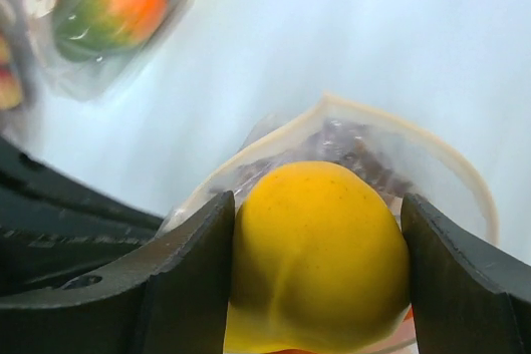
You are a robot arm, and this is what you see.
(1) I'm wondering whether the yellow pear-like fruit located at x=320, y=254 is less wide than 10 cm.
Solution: Yes.
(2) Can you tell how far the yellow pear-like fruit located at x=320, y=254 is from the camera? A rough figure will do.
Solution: It's roughly 11 cm from the lens.
